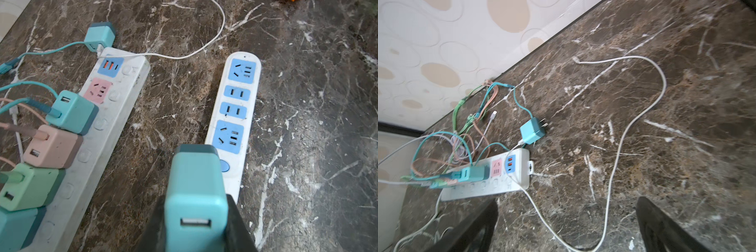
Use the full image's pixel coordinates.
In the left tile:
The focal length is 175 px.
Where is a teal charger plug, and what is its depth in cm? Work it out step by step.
Location: (195, 192)
Edges: (165, 202), (227, 202)
Apparent size = 227 − 165 = 62 px
True size ≈ 2.4 cm
Distance from the camera = focal length × true size ÷ apparent size = 175 × 2.4 ÷ 62 = 6.8 cm
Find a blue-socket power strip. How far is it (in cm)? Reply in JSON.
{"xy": [237, 110], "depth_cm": 22.5}
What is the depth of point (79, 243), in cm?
22.0
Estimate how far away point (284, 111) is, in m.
0.247
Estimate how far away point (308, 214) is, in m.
0.203
